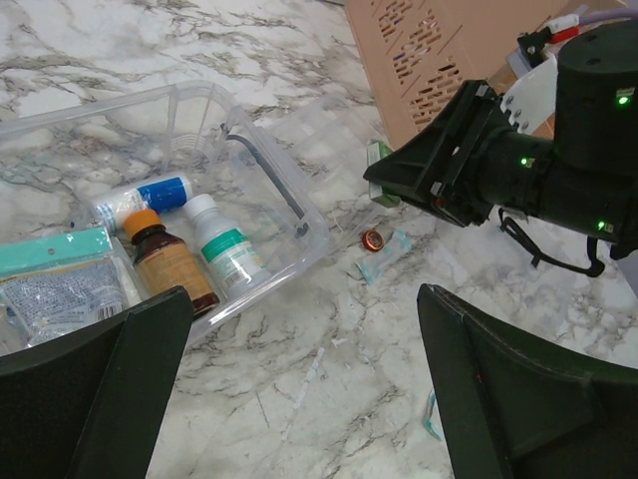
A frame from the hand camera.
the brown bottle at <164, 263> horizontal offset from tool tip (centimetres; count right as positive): -11
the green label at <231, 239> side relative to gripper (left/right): left
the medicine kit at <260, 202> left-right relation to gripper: left
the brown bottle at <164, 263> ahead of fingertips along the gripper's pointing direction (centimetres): 10
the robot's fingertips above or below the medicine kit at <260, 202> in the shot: below
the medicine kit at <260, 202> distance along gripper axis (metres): 0.22
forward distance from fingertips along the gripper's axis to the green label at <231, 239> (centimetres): 14
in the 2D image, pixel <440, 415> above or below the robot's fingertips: below
